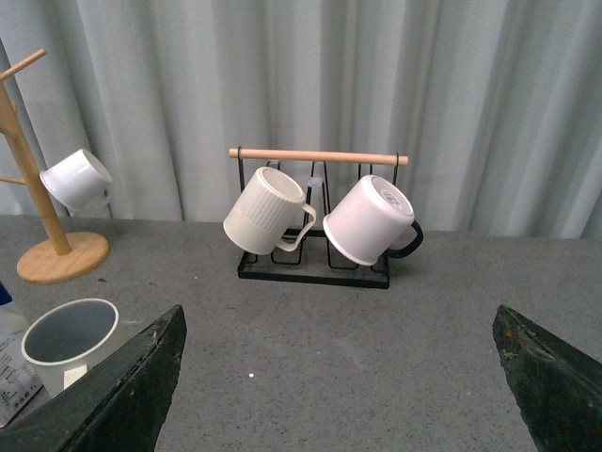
(1) At what distance from the camera does pixel x=51, y=40 appear?
Solution: 55.8cm.
(2) At what distance from the camera does pixel x=116, y=255 appear?
Solution: 61.3cm.
(3) At what distance from the camera does pixel x=335, y=355 appear?
Solution: 43.7cm.
